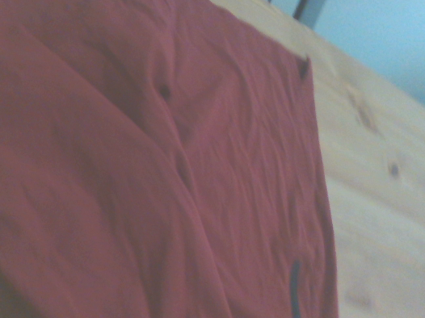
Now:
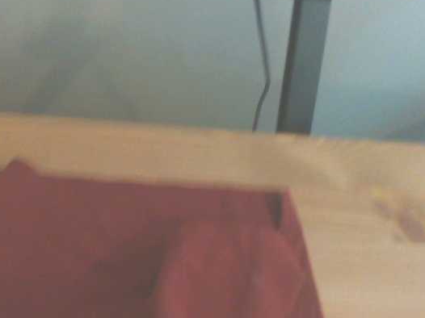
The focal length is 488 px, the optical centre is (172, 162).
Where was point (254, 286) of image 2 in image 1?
[288, 109]
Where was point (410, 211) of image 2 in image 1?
[365, 111]
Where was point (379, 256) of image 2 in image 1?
[348, 125]
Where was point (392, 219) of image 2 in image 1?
[356, 110]
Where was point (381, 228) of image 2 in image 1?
[350, 112]
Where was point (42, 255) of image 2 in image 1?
[178, 38]
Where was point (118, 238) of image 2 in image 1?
[218, 50]
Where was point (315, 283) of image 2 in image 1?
[317, 123]
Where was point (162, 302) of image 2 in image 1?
[243, 93]
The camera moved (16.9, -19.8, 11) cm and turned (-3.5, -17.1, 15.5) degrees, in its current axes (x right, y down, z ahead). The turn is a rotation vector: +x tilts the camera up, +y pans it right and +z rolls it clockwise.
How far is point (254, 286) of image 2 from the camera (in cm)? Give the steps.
Match in image 1: (288, 109)
Lens distortion: small
Corrected for the turn = (288, 109) rotated by (3.5, 17.1, -15.5) degrees = (433, 16)
Parallax in y = 16 - 286 = -270 px
Pixels from centre = 16 - 162 = -146 px
Depth = (focal length * move down - pixels from centre * move ahead) / parallax = (488 * (-19.8) - (-146) * 11) / (-270) = (-9662.4 - (-1606)) / (-270) = -8056.4 / (-270) = 29.8 cm
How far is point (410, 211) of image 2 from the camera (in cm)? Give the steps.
Match in image 1: (365, 111)
Lens distortion: small
Corrected for the turn = (365, 111) rotated by (3.5, 17.1, -15.5) degrees = (533, -14)
Parallax in y = -14 - 211 = -225 px
Pixels from centre = -14 - 162 = -176 px
Depth = (focal length * move down - pixels from centre * move ahead) / parallax = (488 * (-19.8) - (-176) * 11) / (-225) = (-9662.4 - (-1936)) / (-225) = -7726.4 / (-225) = 34.3 cm
